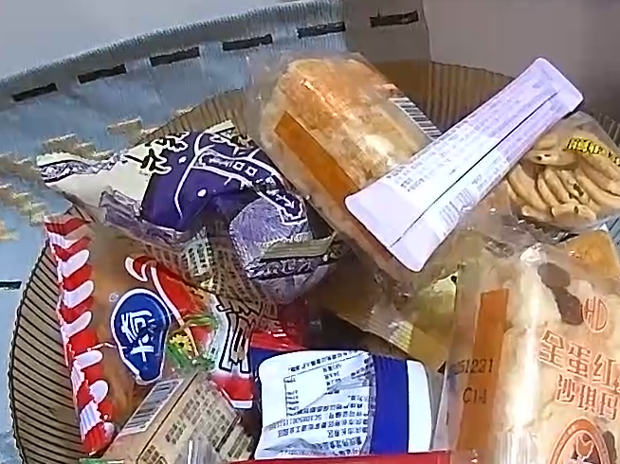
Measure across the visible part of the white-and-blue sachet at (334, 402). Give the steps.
Real size ≈ 5.4 cm
Opposite edges: (258, 404), (429, 400)
Size in pixels = sqrt((429 - 258)^2 + (404 - 400)^2) = 171 px
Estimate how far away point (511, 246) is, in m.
0.151
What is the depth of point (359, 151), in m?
0.168
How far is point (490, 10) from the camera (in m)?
0.311
